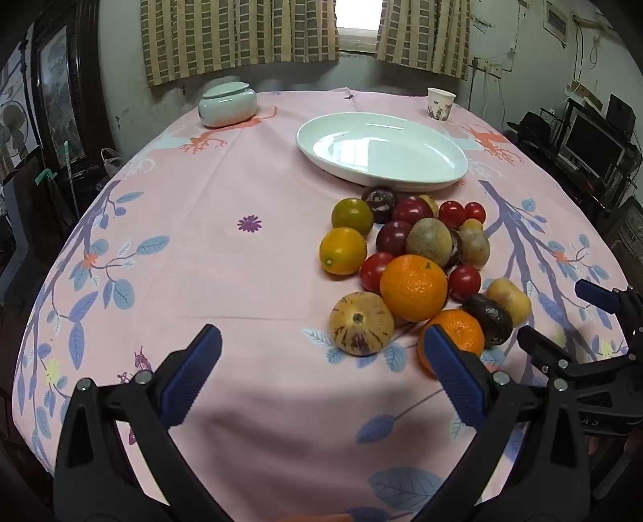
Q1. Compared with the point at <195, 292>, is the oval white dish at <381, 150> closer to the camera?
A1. no

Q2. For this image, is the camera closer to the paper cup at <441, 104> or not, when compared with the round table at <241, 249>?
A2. no

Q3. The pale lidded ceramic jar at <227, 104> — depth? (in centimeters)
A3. 42.0 cm

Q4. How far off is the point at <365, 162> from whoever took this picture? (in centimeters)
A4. 32.6 cm

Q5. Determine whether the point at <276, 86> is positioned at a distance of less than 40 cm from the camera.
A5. no

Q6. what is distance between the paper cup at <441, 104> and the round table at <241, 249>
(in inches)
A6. 22.0 in

